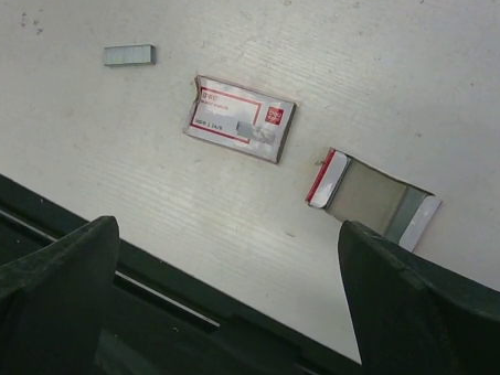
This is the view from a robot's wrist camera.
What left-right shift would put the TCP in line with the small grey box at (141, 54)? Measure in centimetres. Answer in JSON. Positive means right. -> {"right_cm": -6.2}
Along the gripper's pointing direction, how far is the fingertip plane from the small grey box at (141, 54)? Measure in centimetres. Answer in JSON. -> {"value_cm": 17.2}
